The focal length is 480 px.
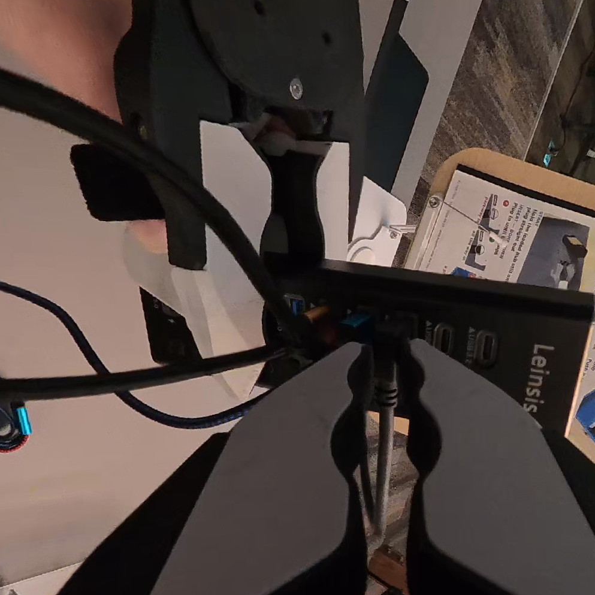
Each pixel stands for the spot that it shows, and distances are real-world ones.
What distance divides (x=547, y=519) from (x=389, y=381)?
7.9 cm

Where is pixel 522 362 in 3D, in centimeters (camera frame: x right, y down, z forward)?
(7.2, 2.0, 14.1)

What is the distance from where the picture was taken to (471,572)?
0.059 m

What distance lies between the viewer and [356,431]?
0.338ft

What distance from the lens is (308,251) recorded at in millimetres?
196

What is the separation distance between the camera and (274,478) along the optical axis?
8.3 centimetres

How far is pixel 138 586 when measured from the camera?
2.64 inches

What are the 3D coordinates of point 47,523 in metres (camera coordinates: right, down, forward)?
(-0.230, 0.219, 0.483)

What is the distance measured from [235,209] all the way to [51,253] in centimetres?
31.6

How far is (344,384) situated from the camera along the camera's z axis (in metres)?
0.108

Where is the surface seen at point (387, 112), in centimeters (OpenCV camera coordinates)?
(12.7, -23.3, 66.7)

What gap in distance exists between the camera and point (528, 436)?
8.3 centimetres

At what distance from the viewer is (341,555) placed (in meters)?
0.066

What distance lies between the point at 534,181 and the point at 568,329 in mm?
457

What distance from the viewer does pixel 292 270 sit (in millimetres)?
175
